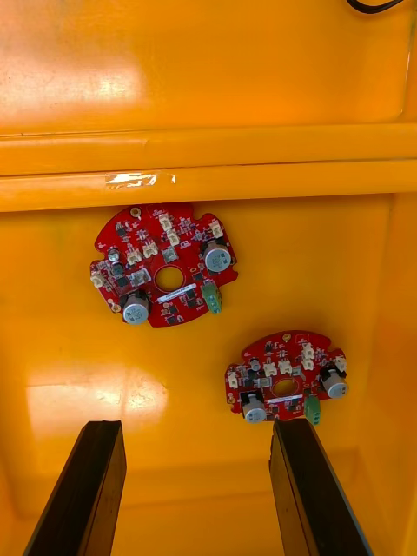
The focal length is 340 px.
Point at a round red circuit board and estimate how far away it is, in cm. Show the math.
Pixel: (134, 248)
Edge pixels: (90, 268), (236, 261)
Size in pixels = sqrt((236 - 90)^2 + (268 - 261)^2) = 146 px
Physical size: about 9.4 cm
Distance from the camera = focal length * physical size / size in pixels = 340 * 9.4 / 146 = 21.9 cm
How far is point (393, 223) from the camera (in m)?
0.232
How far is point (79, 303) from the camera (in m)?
0.235
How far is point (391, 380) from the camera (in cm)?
24.6
